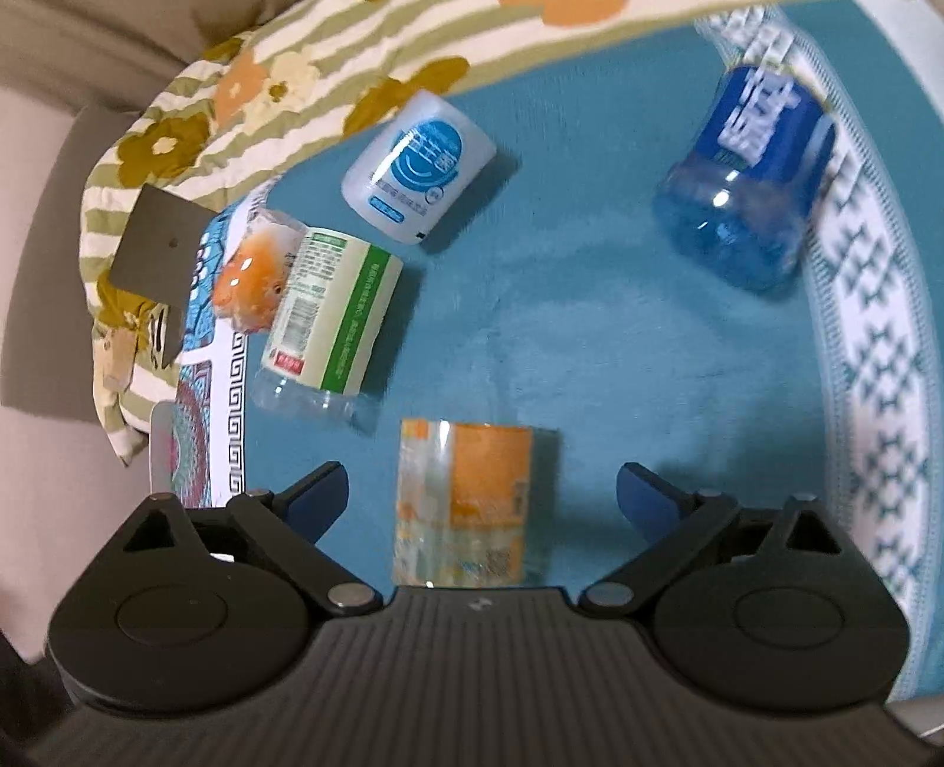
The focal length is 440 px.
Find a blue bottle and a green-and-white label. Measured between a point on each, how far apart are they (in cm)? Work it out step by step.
Blue bottle: at (736, 206), depth ≈ 12.9 cm
Green-and-white label: at (339, 288), depth ≈ 21.8 cm
Difference across the image ≈ 16.4 cm
Depth difference = 21.8 - 12.9 = 8.9 cm
Straight-line distance = sqrt(difference across the image^2 + depth difference^2) = sqrt(16.4^2 + 8.9^2) = 18.7 cm
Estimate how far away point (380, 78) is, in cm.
60.0
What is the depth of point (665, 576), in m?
0.06
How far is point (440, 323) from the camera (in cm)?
24.6
